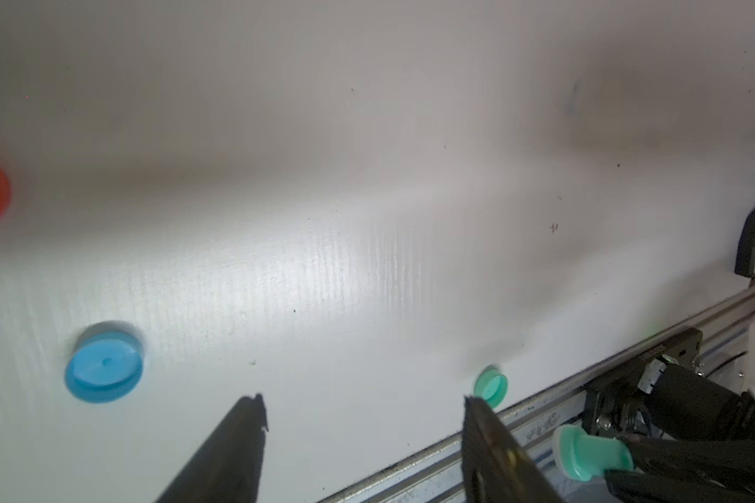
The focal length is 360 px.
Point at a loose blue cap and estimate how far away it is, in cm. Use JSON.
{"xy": [104, 361], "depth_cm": 14.6}
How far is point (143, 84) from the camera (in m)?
0.134
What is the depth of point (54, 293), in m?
0.135
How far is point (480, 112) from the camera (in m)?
0.209
